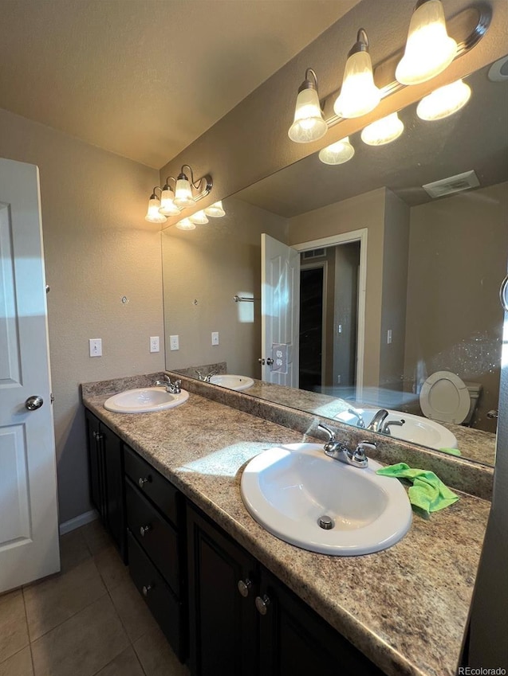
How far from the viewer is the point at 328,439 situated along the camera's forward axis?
3.77ft

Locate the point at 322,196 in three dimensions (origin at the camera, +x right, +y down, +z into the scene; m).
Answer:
(0.30, -0.62, 1.26)

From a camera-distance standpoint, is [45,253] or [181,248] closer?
[45,253]

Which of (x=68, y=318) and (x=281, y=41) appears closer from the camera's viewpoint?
(x=281, y=41)

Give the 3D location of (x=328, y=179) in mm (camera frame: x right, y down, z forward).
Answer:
(316, -670, 1214)

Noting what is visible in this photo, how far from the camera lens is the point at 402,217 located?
1.08 meters

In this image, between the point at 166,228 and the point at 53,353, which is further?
the point at 166,228

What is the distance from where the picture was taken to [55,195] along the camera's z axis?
166cm

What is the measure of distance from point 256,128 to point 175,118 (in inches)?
20.1

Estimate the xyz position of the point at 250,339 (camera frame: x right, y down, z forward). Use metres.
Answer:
(-0.02, 0.01, 1.68)

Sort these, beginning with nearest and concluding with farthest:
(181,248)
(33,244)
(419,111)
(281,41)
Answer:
(419,111) → (281,41) → (33,244) → (181,248)

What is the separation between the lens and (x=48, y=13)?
103 cm

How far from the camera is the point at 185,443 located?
1143 mm

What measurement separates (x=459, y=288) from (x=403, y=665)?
930mm

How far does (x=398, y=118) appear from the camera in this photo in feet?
3.14

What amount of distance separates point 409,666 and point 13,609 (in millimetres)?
1807

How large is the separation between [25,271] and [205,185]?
105cm

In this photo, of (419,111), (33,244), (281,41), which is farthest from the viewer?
(33,244)

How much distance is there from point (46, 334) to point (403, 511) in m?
1.61

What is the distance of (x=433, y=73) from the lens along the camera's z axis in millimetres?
800

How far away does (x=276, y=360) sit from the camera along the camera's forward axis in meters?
1.56

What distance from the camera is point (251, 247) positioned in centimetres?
164

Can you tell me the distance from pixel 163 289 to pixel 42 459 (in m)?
1.24
